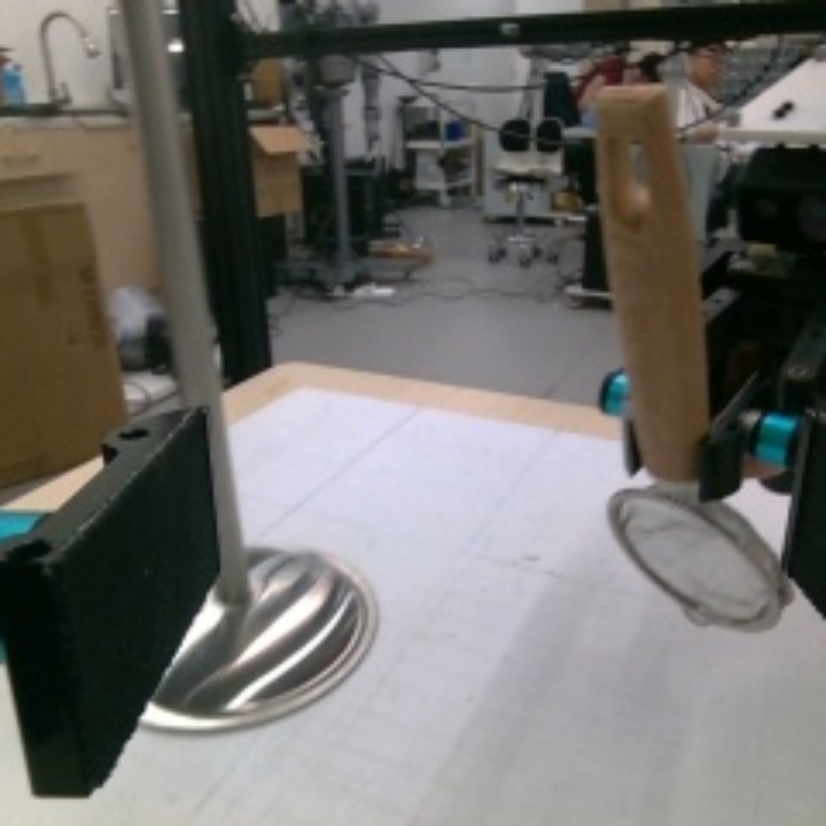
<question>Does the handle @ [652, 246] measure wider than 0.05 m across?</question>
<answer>No.</answer>
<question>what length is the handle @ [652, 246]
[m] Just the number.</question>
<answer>0.112</answer>
